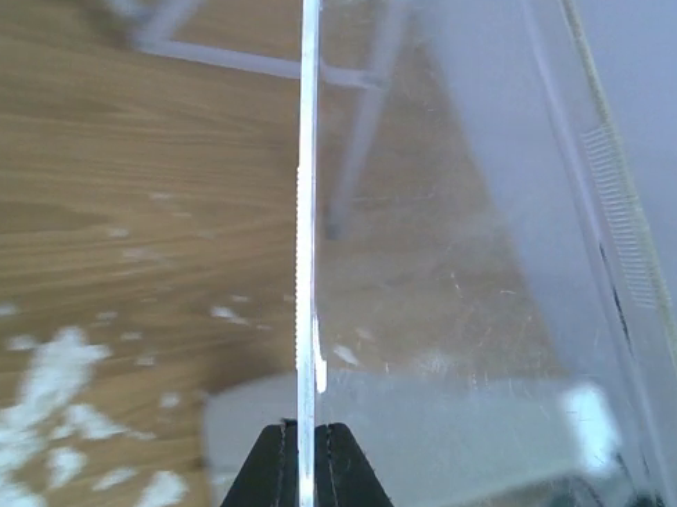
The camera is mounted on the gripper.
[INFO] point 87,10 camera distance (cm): 36.2
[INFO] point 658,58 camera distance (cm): 68.9
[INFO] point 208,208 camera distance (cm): 37.7
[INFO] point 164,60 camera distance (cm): 39.9
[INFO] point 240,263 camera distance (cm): 38.0
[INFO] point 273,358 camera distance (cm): 37.1
